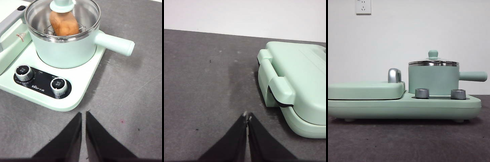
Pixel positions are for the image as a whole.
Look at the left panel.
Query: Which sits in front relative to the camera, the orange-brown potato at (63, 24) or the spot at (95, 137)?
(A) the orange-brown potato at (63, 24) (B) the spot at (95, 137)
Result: B
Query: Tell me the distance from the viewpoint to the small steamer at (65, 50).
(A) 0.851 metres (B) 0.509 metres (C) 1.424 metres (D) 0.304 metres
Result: D
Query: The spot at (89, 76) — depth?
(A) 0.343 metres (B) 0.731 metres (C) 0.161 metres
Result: A
